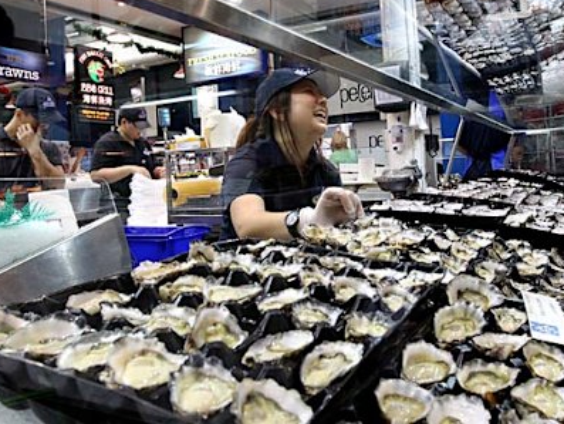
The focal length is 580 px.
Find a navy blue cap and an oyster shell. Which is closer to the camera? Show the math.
Navy blue cap: at (290, 80), depth ≈ 152.7 cm
Oyster shell: at (139, 363), depth ≈ 56.6 cm
Compare the depths: 56.6 < 152.7
Closer: oyster shell
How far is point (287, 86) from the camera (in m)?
1.54
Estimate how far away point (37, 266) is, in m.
0.90
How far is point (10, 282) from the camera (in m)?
0.85
